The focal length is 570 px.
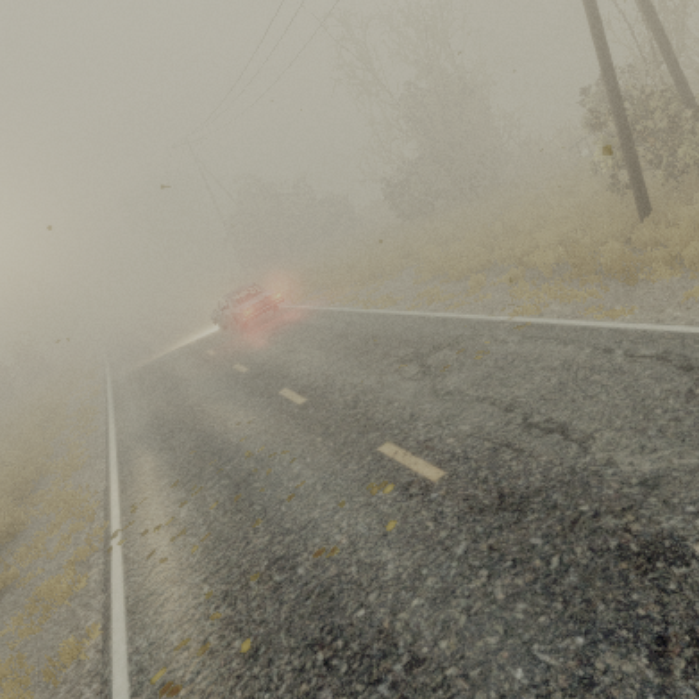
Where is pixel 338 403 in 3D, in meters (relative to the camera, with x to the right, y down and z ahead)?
(-0.14, 0.86, 10.17)

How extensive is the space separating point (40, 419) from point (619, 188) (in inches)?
912

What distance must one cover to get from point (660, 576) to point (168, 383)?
1729 cm

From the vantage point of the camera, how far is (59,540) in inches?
445

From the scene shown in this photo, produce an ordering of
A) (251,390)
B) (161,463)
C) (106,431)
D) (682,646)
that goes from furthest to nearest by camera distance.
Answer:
(106,431)
(251,390)
(161,463)
(682,646)

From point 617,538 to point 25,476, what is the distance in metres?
15.1

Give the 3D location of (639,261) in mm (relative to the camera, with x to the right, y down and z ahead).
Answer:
(4938, -1504, 9214)

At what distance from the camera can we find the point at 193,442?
12232mm

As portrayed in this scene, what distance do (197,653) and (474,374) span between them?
4872 mm

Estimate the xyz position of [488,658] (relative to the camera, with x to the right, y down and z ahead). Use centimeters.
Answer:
(99, 211, 421)

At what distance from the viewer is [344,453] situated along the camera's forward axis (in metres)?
8.27

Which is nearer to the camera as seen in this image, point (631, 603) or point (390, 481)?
point (631, 603)

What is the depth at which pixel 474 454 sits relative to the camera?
6.57 metres

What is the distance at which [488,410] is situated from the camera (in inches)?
289

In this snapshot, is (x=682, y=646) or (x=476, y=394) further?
(x=476, y=394)

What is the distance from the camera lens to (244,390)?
14.0m

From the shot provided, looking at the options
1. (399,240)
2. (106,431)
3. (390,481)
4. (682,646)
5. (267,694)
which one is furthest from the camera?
(399,240)

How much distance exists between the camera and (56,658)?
7759 mm

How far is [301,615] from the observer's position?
18.7 ft

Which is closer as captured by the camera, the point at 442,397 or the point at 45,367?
the point at 442,397

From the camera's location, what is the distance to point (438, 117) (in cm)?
2554

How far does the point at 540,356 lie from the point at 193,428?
8074 mm
